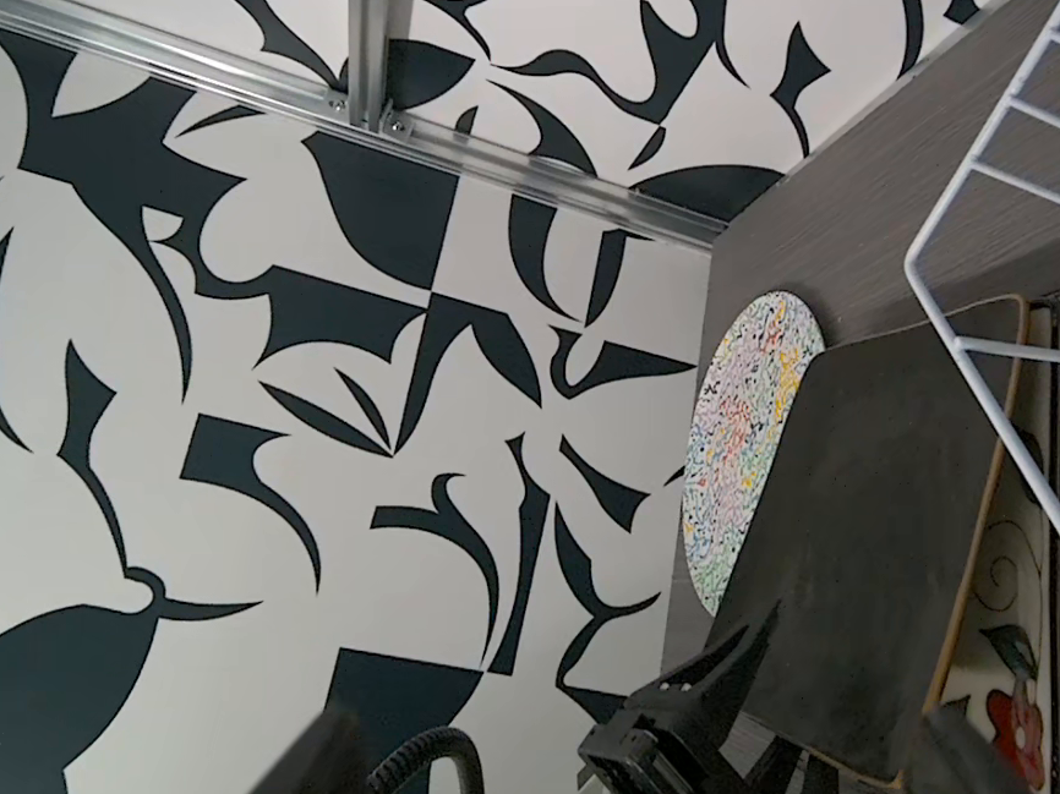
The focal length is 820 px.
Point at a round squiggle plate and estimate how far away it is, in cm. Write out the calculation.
Location: (770, 344)
Endpoints: (686, 552), (790, 295)
Size in the image = √((790 - 686)² + (552 - 295)²) = 277 px
Real size ≈ 24.5 cm
Depth = focal length × real size / size in the image = 820 × 24.5 / 277 = 72.5 cm
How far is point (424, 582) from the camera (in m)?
0.78
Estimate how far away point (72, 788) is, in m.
0.65
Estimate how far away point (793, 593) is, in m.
0.46
